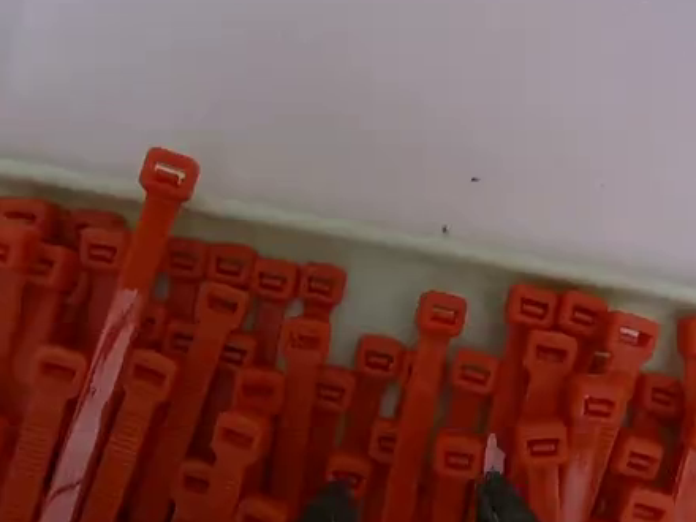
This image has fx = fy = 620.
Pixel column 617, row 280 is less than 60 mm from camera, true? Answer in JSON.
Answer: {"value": false}
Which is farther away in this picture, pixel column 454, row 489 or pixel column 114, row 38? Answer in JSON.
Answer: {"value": "pixel column 114, row 38"}
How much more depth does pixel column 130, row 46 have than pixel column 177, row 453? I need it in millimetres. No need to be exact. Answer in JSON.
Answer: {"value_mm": 22}
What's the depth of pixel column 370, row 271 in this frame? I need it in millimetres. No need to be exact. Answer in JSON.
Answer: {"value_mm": 131}
